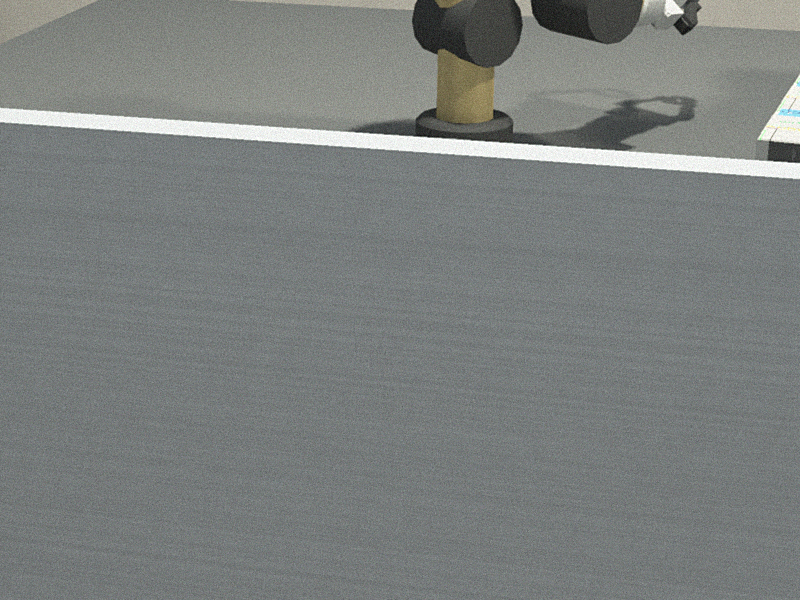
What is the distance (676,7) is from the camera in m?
1.72

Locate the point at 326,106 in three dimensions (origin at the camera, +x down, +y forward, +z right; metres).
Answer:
(-0.208, 1.835, -0.079)

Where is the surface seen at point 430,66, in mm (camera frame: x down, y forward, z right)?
(-278, 2030, 36)

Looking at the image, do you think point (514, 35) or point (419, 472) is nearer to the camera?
point (419, 472)

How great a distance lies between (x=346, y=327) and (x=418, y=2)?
1.03 meters

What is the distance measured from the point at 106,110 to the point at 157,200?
120.1 centimetres

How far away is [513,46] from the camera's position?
1618 mm

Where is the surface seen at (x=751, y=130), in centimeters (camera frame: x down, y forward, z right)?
(-17.5, 176.0, 36.3)

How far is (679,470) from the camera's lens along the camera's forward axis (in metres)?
0.63

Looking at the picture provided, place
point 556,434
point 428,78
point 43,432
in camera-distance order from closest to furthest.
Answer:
point 556,434, point 43,432, point 428,78

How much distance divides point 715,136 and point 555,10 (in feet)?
0.80

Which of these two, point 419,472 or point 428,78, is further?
point 428,78

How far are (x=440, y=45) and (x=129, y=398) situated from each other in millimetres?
998

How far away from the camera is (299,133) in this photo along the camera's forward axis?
63.0 cm

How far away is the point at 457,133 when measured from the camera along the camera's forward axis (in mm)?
1615

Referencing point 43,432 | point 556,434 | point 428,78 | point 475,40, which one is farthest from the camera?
point 428,78

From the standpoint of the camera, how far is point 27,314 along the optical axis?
666 millimetres

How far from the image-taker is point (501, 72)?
6.576 feet

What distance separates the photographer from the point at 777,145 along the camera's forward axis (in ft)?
2.93

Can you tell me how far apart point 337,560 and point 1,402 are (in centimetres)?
14.9

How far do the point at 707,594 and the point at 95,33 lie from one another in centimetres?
169.3

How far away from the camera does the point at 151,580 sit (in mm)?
694
